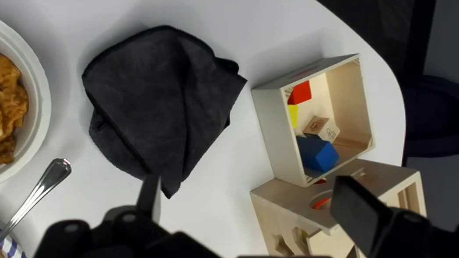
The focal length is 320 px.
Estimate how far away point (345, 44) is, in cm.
47.4
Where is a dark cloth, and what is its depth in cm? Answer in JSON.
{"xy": [163, 88], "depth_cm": 34.7}
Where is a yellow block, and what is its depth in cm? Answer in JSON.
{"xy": [292, 108], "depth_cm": 41.3}
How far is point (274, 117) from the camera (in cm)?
40.1
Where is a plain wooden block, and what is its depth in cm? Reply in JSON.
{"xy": [321, 130], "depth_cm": 43.9}
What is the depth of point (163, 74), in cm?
35.1
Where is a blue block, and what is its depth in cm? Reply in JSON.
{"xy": [317, 151], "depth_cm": 40.6}
